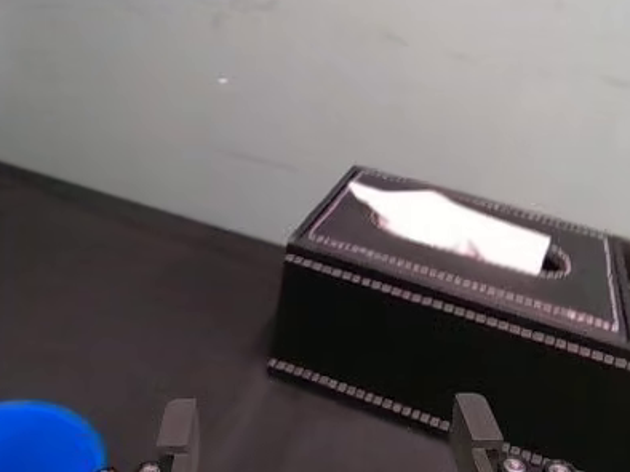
**which of the black tissue box at [496, 338] and the spot at [207, 304] does the camera see from farther away
Reply in plain English.**
The farther one is the spot at [207, 304].

**which one is more distant the spot at [16, 37] or the spot at [242, 437]
Reply in plain English.**
The spot at [16, 37] sits farther back.

**I'm trying to tell which is farther from the camera, the spot at [21, 223] or the spot at [416, 260]. Reply in plain English.**
That would be the spot at [21, 223].

**Where along the depth axis is the spot at [341, 255], counting from the camera? Reply in plain English.**
33.0 cm or so.

**Please tell me the depth of the spot at [271, 7] as seen from the camera. Reply in plain English.**
It's 70.3 cm away.

**What's the as-the-crow-flies distance from the spot at [416, 260] to the black tissue box at [496, 338]? Reply in plain English.**
Roughly 5.6 cm.

**Taking depth into account, what's the distance between the spot at [207, 304] and the spot at [271, 7]? Reply in plain English.**
The distance is about 40.9 cm.

